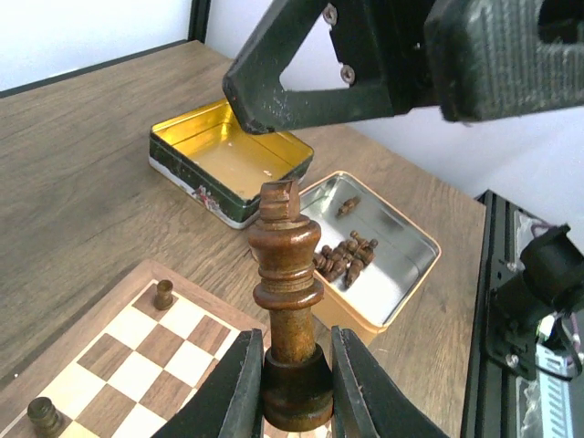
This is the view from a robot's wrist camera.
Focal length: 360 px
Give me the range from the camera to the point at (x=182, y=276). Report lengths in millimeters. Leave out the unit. 362
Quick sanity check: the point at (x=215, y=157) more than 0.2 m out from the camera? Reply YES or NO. YES
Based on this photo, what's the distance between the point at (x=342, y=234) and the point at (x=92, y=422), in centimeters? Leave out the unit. 35.4
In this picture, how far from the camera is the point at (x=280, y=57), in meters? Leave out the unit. 0.089
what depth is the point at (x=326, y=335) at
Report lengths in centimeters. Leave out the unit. 39.7
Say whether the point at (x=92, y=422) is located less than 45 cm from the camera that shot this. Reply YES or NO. YES
